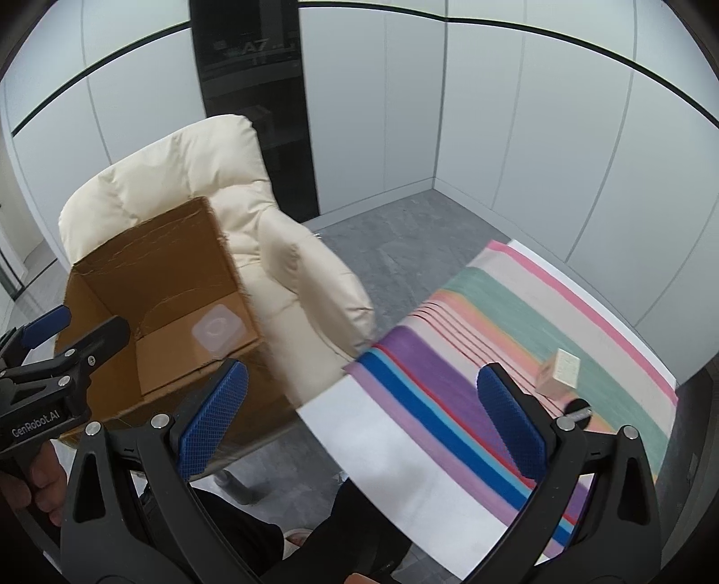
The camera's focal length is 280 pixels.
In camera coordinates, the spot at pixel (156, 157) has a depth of 42.6 centimetres.
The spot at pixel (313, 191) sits 116.7 centimetres from the camera.
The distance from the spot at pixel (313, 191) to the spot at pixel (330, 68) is 54.5 centimetres.
